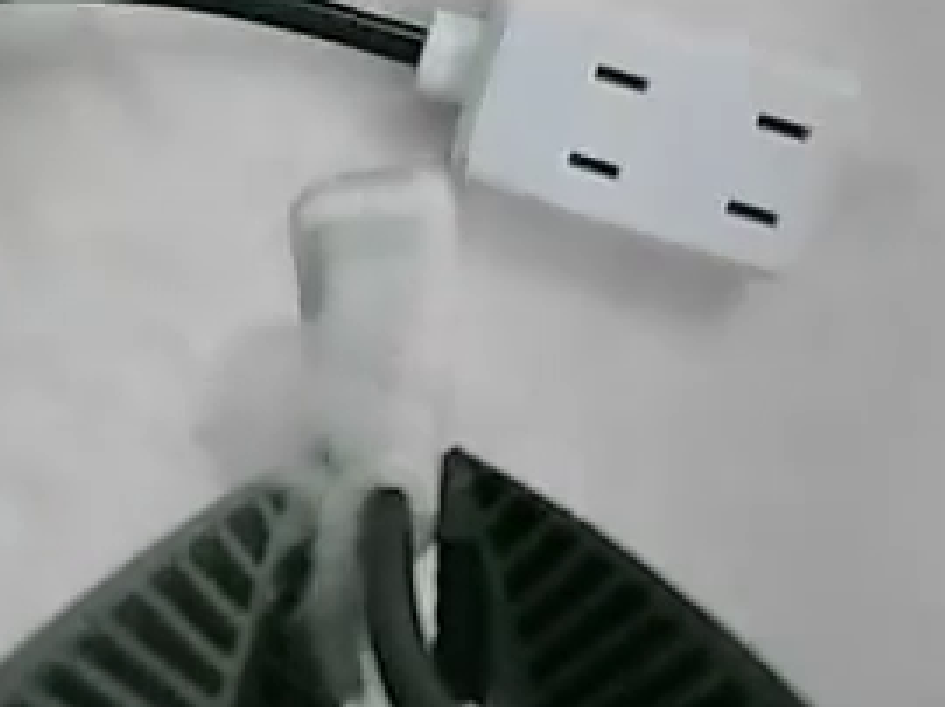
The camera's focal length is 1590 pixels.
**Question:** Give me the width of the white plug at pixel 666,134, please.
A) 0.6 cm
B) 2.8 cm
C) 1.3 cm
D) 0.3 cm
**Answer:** B)

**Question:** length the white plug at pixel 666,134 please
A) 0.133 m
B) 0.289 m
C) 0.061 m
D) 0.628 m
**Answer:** C)

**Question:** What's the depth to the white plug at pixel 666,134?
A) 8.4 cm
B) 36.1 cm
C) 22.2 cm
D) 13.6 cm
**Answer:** C)

